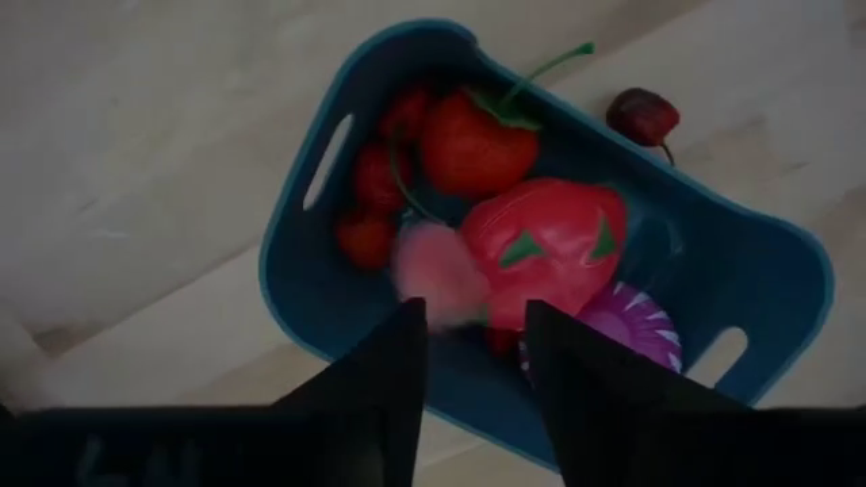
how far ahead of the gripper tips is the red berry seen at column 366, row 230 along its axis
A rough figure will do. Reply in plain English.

Along the tool axis, the red berry seen at column 366, row 230 sits beyond the tool tip by 6 centimeters.

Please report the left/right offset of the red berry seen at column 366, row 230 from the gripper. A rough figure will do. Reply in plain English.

The off-center distance of the red berry seen at column 366, row 230 from the gripper centerline is 4 centimeters to the left.

